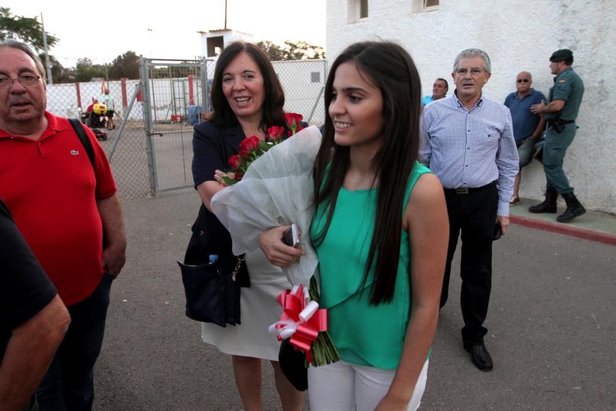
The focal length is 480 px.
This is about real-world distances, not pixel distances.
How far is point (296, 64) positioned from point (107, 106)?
1191 cm

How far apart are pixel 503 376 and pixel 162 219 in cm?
531

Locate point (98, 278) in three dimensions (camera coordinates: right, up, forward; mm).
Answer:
(-1023, -358, 2354)

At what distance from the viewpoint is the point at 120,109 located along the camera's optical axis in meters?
25.8

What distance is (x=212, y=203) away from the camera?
1.73 meters

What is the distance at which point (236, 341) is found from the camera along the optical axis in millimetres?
2396

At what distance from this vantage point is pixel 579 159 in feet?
23.8

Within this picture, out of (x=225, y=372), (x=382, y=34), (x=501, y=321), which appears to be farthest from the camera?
(x=382, y=34)

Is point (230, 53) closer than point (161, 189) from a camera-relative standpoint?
Yes

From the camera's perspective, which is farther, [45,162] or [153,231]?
[153,231]

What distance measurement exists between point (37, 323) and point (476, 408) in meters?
2.59

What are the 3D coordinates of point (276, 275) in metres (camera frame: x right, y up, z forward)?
(-0.15, -0.33, 2.29)

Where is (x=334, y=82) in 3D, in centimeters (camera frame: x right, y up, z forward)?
(9, 40, 159)

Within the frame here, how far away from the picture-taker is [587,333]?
12.5 ft

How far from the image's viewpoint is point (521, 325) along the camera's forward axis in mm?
3953

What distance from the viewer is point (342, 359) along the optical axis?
5.56ft

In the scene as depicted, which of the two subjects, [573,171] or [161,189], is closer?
[573,171]

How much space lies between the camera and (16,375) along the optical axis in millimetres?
1233

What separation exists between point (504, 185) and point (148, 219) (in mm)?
5340

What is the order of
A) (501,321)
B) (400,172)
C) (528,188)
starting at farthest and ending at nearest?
(528,188)
(501,321)
(400,172)

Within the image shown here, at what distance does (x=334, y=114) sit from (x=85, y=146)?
1388 mm

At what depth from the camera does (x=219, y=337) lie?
2.43 m

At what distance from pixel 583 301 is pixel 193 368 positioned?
345 cm
